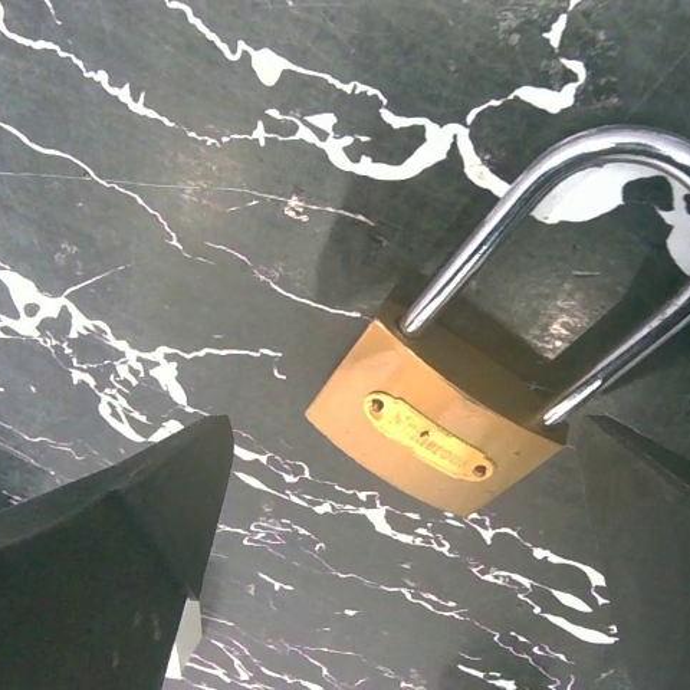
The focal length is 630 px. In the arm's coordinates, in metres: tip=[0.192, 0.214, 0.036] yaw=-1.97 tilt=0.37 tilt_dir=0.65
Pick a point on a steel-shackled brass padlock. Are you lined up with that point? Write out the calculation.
Steel-shackled brass padlock: at (427, 413)
Where the gripper would land: (393, 400)
Error right in the image: about 0.009 m
Error up in the image: about -0.001 m
Image right, in the arm's axes = (cos(yaw), sin(yaw)) = (cos(-1.97), sin(-1.97)) = (-0.389, -0.921)
Image up, in the arm's axes = (-sin(yaw), cos(yaw)) = (0.921, -0.389)
Move = error right * image right + error up * image up = 0.009 * (-0.389, -0.921) + (-0.001) * (0.921, -0.389) = (-0.004, -0.008) m
Goal = tip + move = (0.192, 0.214) + (-0.004, -0.008) = (0.188, 0.206) m
Length of the move = sqrt((-0.004)^2 + (-0.008)^2) = 0.009 m
Lined up (within 0.02 m)? 0.009 < 0.02, so yes
